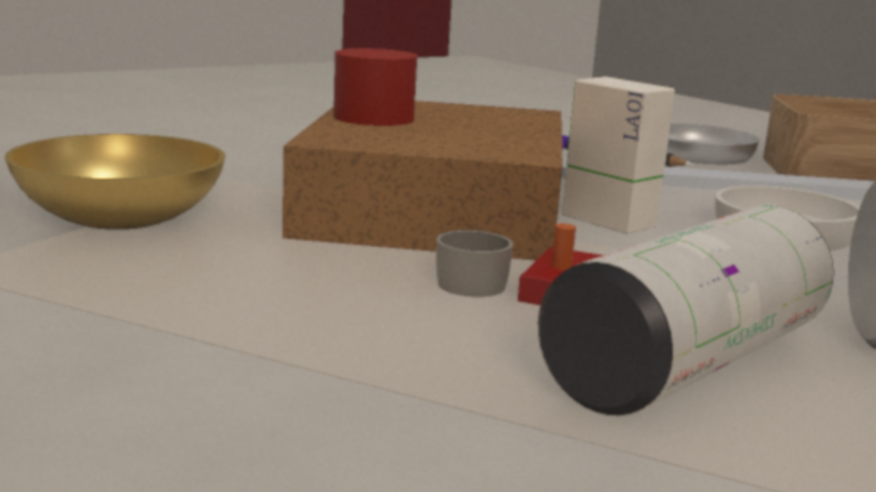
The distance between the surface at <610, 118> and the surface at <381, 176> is 13.9 cm.
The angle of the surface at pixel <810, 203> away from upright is 10 deg.
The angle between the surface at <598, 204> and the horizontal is 90 deg.
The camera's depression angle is 17 deg.
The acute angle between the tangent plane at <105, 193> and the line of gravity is 21 deg.
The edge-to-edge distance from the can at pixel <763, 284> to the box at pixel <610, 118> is 12.1 cm.
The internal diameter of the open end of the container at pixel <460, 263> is 3.1 cm.
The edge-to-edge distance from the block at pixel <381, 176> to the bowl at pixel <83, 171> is 3.6 cm.
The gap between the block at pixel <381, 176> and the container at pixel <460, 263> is 3.1 cm.
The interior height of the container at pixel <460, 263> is 1.9 cm.
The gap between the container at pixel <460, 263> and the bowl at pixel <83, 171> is 12.9 cm.
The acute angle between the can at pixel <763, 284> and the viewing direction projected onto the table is 41 deg.
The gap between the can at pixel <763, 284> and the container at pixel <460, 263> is 7.0 cm.
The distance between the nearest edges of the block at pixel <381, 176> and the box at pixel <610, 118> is 0.4 cm.
